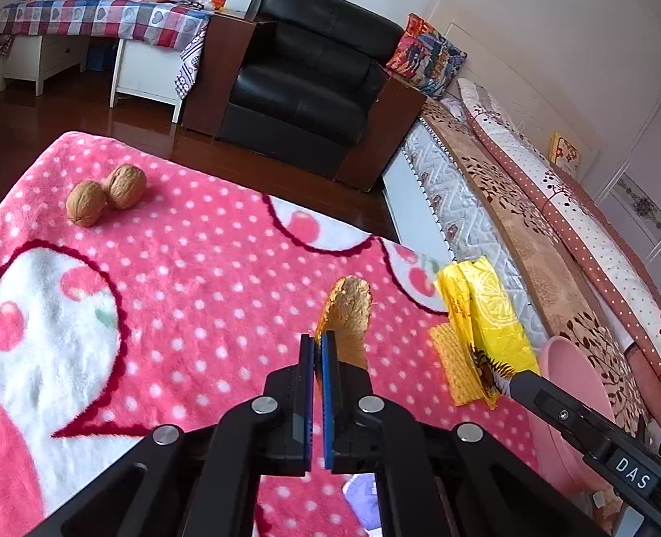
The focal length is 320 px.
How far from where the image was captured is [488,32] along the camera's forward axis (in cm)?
130.9

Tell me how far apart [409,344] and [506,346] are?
0.11 meters

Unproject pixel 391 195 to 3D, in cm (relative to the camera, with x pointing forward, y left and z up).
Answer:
(129.5, -25.7, 30.4)

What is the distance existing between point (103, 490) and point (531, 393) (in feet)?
0.62

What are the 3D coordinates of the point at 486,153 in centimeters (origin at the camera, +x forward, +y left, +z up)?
(105.9, -60.0, 43.3)

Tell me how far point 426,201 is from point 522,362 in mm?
949

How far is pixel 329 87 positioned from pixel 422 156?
514mm

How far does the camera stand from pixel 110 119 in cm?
104.0

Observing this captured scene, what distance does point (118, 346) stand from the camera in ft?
0.51

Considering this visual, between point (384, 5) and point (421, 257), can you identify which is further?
point (384, 5)

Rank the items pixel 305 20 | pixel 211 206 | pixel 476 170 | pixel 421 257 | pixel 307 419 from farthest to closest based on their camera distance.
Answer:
pixel 305 20 > pixel 476 170 > pixel 421 257 > pixel 211 206 > pixel 307 419

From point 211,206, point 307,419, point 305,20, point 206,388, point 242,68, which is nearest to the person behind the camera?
point 307,419

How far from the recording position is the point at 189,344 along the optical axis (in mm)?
179

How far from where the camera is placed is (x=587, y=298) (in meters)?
0.56

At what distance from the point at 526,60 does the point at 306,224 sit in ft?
6.90

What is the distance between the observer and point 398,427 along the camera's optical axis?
0.231ft

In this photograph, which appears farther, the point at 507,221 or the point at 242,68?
the point at 242,68

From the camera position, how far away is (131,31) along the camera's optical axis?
32.38 inches

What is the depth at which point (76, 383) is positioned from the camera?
0.13 meters

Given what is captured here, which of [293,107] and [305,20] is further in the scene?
[305,20]

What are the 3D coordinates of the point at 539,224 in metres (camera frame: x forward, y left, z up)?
(0.738, -0.579, 0.118)

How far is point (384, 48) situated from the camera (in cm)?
133.6

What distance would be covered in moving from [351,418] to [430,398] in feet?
0.61
